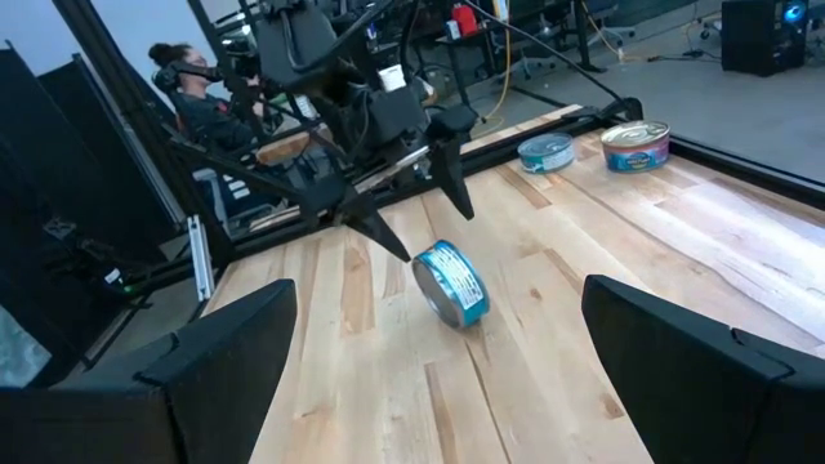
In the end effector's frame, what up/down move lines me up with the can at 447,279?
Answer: Move the gripper 11.8 cm down.
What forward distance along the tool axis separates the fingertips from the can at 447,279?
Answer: The can at 447,279 is 24.3 cm ahead.
